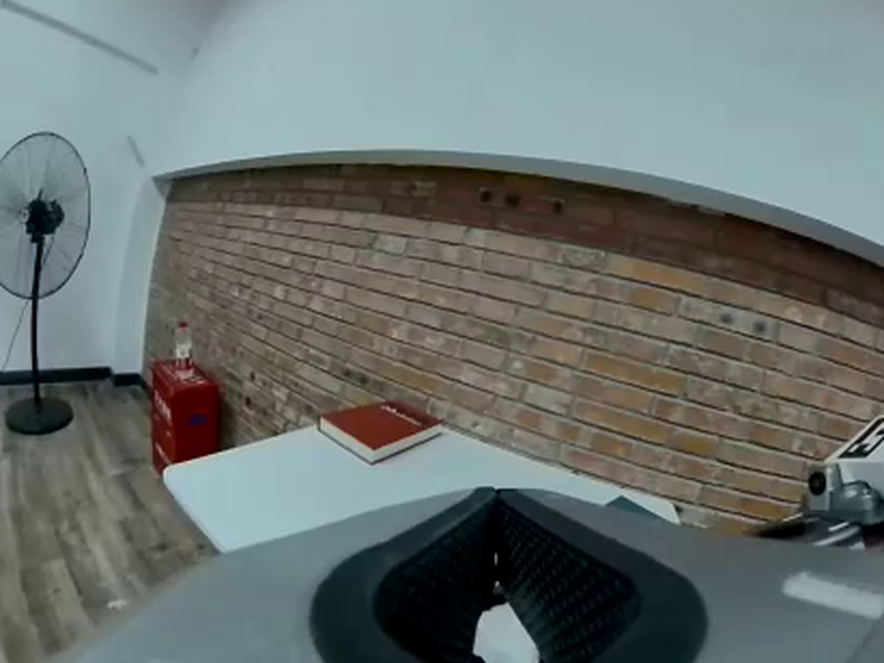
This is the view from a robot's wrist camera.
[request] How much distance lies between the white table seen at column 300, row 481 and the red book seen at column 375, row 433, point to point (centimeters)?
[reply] 19 cm.
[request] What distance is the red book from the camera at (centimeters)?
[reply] 63 cm.
